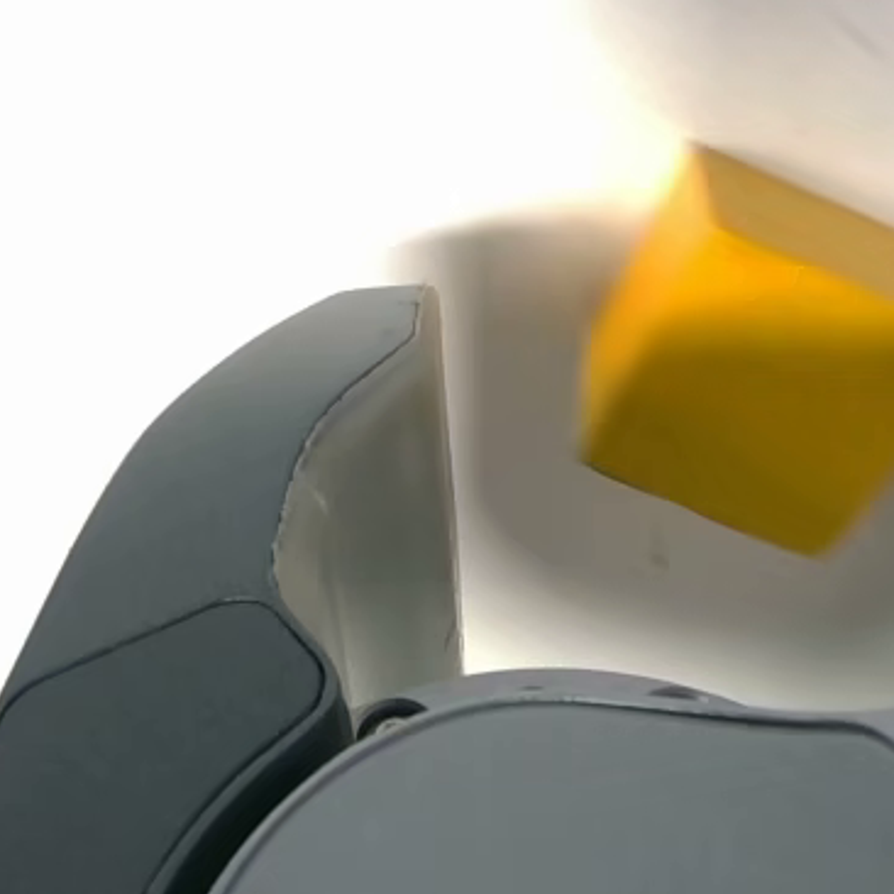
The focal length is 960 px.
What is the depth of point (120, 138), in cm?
17.0
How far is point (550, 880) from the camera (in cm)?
5.2
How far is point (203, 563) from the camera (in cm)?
7.9
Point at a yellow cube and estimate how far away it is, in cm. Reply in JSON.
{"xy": [780, 348], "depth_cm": 12.6}
